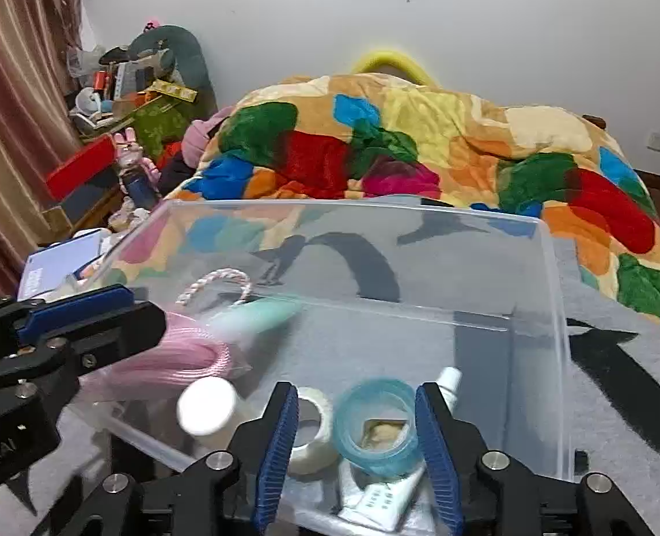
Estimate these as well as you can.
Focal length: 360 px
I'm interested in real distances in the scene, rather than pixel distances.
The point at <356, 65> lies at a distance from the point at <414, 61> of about 25.3 cm.
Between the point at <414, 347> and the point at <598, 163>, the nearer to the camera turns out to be the point at <414, 347>.
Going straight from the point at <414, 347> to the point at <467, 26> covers 149.2 cm.
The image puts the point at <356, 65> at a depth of 140.2 cm.
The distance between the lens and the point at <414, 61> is 132.1 cm.
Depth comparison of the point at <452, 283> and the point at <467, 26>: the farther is the point at <467, 26>.
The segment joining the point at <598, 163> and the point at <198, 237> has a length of 64.8 cm.
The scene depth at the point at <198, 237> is 25.6 cm.
